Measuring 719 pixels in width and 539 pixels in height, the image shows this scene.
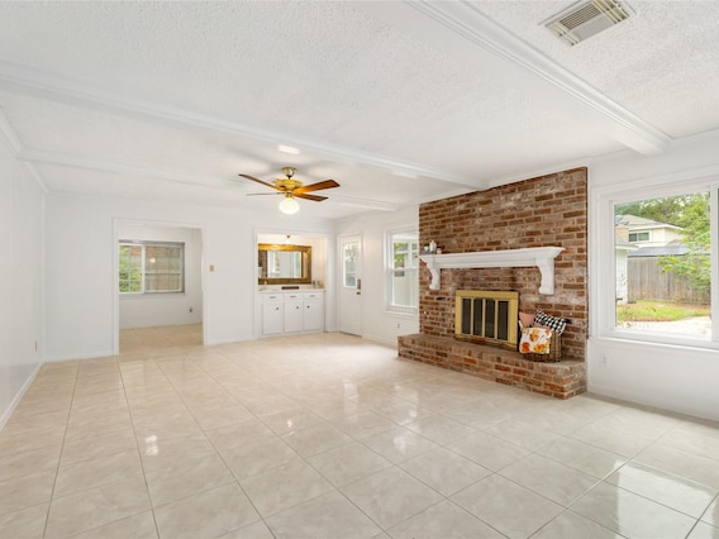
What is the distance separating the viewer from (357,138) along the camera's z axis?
11.2 feet

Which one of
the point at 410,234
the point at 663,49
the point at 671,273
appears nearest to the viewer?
the point at 663,49

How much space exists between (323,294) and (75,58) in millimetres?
6365

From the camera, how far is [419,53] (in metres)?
2.12

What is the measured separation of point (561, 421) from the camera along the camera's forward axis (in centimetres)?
317

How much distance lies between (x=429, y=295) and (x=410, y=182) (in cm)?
173

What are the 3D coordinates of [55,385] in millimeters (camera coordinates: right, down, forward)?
(-3326, 1266, 4445)

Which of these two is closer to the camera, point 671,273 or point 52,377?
point 671,273

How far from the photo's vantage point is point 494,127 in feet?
10.3

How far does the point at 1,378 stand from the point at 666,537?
179 inches

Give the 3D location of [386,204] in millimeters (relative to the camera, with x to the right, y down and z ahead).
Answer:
(442, -1045, 6337)

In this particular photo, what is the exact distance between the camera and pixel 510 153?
379 cm

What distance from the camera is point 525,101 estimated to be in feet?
8.81

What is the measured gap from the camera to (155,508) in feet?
6.96

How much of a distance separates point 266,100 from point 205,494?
2439 mm

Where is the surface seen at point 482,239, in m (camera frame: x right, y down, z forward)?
(1.59, -0.38, 5.05)

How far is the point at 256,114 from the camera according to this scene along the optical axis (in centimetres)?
291

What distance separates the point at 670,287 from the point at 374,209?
13.7 ft

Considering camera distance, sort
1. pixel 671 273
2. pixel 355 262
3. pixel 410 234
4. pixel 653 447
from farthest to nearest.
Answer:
pixel 355 262 > pixel 410 234 > pixel 671 273 > pixel 653 447

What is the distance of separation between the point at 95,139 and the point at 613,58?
3.91 metres

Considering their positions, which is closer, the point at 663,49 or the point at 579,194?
the point at 663,49

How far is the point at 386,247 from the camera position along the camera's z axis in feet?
22.4
